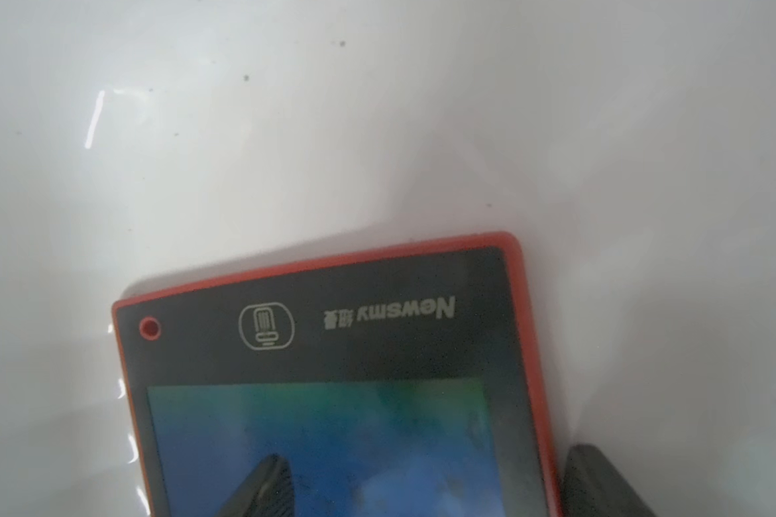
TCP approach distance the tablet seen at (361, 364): 1.5 cm.
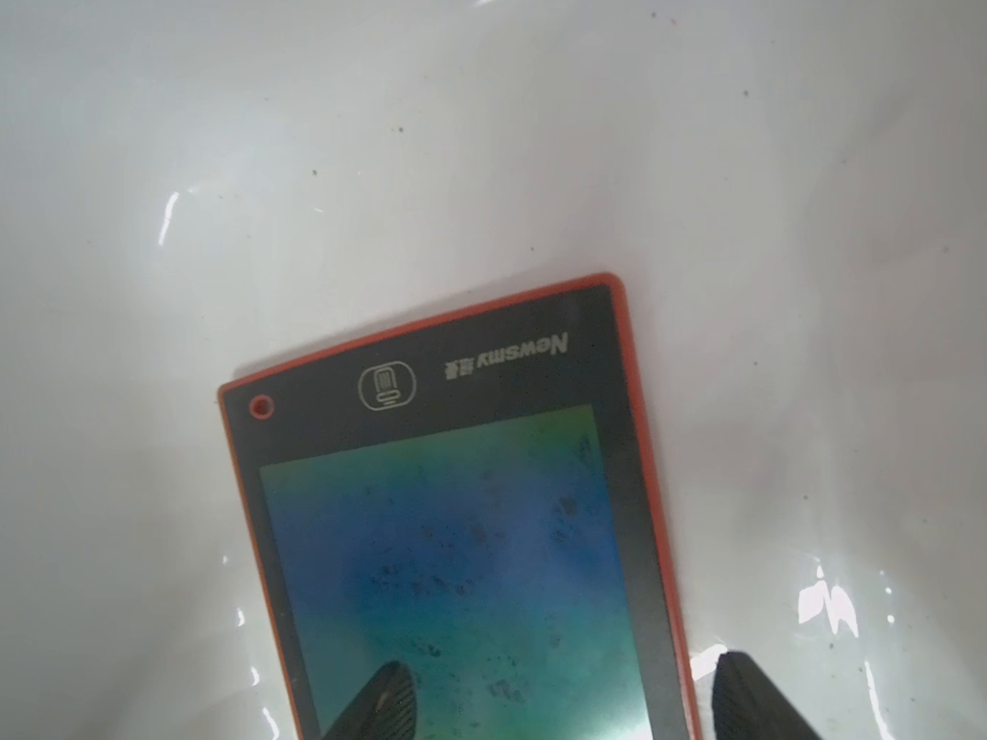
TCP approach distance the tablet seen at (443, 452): 4.7 cm.
